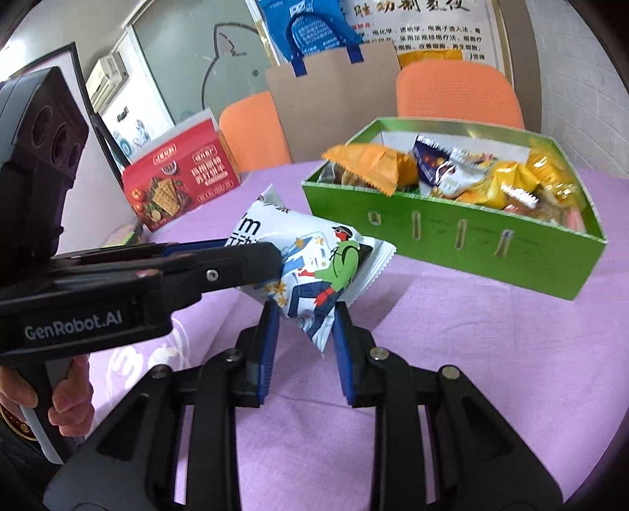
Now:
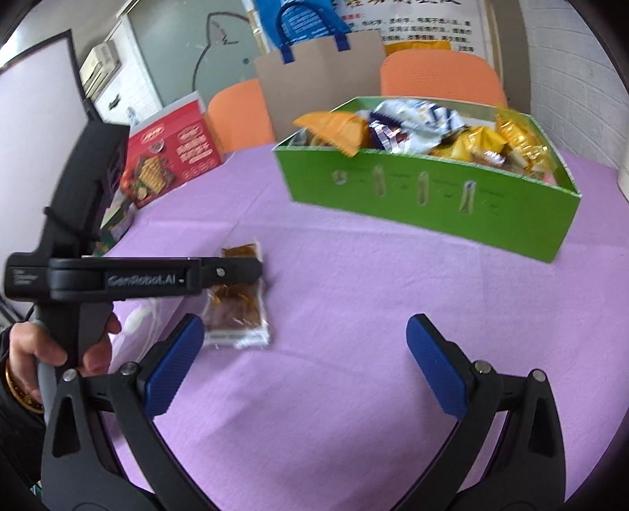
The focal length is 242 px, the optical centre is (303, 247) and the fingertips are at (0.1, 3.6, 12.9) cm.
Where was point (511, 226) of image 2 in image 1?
[540, 270]
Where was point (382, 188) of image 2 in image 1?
[418, 231]
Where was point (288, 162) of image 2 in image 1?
[317, 199]
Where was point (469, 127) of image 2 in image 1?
[500, 160]
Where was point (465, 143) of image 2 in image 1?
[500, 182]
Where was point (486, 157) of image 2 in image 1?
[520, 197]
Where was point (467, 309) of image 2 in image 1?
[497, 354]
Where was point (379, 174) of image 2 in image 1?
[416, 219]
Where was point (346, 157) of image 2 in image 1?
[382, 197]
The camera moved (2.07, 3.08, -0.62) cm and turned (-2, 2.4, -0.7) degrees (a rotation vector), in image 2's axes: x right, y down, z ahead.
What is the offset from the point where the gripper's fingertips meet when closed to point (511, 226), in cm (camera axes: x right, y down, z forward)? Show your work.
Match in image 1: (540, 270)
Lens distortion: too large to triangulate
Depth ≈ 13.0 cm
Right of the camera ≈ 15.5 cm
Down from the camera ≈ -1.5 cm
Offset = (right, down, depth) - fingertips = (15.5, -1.5, 13.0) - (0.1, 3.6, 12.9) = (15.4, -5.1, 0.1) cm
Would closing now pinch that exact spot? no
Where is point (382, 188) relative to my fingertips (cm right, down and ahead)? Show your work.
Match in image 1: (418, 231)
Lens distortion: too large to triangulate
Depth ≈ 18.7 cm
Right of the camera ≈ 6.4 cm
Down from the camera ≈ -4.8 cm
Offset = (right, down, depth) - fingertips = (6.4, -4.8, 18.7) - (0.1, 3.6, 12.9) = (6.3, -8.4, 5.8) cm
Would closing now pinch that exact spot? no
